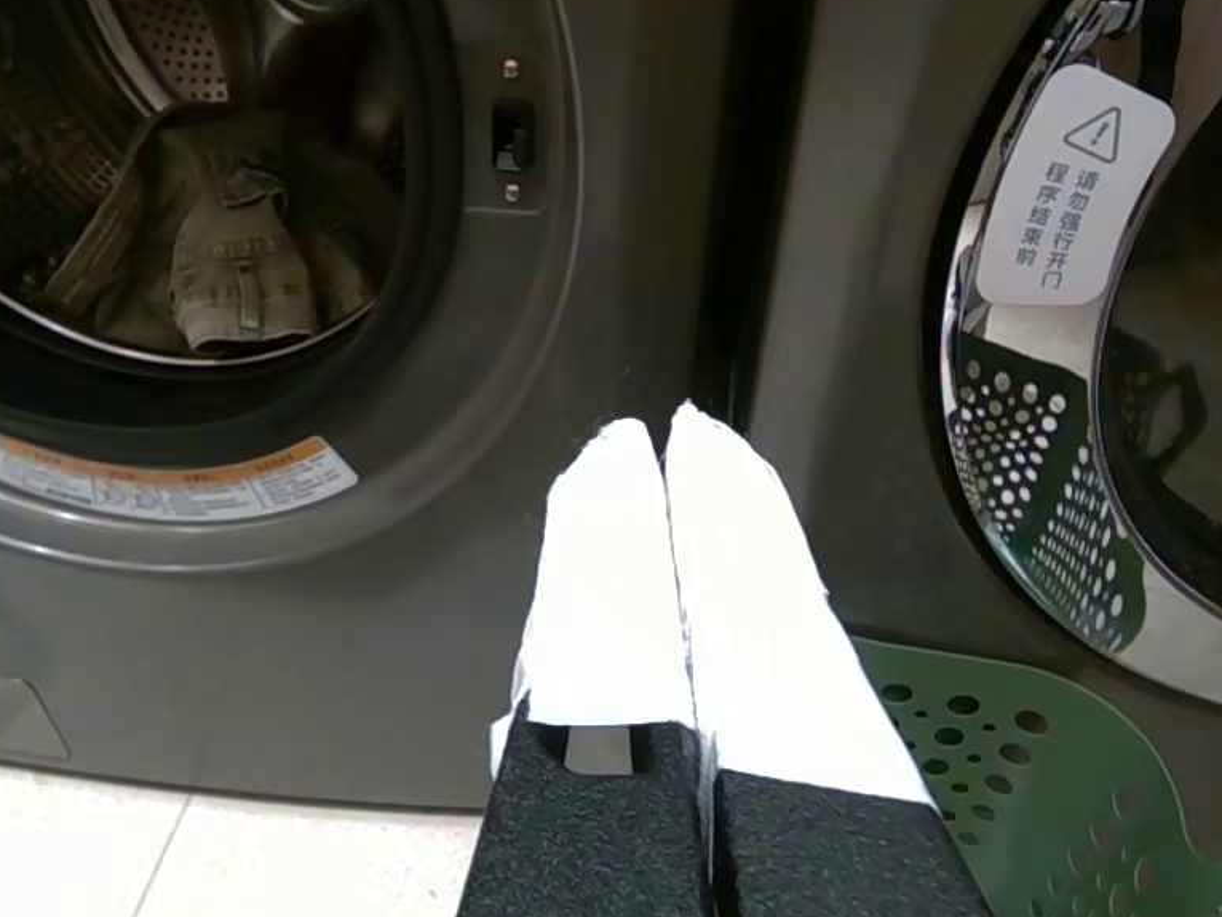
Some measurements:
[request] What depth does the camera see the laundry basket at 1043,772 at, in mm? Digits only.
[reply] 618
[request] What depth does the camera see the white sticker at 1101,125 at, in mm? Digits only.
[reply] 388
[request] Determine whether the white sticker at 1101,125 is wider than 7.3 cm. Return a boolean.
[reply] false
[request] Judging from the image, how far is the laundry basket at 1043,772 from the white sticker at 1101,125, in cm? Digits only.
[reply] 39.2
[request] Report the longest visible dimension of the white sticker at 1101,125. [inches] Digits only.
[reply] 3.7
